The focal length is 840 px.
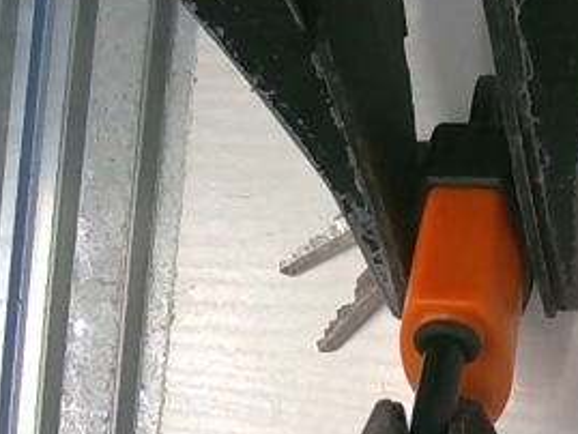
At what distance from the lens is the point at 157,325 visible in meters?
0.24

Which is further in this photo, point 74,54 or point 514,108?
point 74,54

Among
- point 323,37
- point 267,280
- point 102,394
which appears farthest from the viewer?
point 102,394

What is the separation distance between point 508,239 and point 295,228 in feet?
0.26

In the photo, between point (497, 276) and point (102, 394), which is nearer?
point (497, 276)

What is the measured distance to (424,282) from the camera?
0.456 feet

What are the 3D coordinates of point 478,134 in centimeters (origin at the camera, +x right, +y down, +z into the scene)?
(3.6, -1.6, 15.7)

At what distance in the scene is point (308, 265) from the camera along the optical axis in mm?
214

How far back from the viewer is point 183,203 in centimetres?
23.9

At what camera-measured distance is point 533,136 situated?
0.433 feet

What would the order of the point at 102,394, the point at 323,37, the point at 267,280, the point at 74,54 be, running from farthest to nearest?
the point at 74,54 → the point at 102,394 → the point at 267,280 → the point at 323,37

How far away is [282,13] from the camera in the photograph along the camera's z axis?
0.12 metres

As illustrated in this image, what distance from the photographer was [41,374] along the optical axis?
0.27m

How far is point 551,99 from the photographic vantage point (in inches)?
4.96

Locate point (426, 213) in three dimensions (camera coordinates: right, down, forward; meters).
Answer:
(0.025, -0.001, 0.151)

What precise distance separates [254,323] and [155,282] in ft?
0.12

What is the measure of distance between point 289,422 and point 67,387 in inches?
3.14

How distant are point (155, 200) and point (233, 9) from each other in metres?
0.13

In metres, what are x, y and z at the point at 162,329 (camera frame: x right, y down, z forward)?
(-0.034, 0.032, 0.240)

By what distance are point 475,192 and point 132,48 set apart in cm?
14.1

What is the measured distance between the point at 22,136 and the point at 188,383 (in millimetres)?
100

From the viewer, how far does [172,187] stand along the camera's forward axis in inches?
9.57

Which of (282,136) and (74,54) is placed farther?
(74,54)
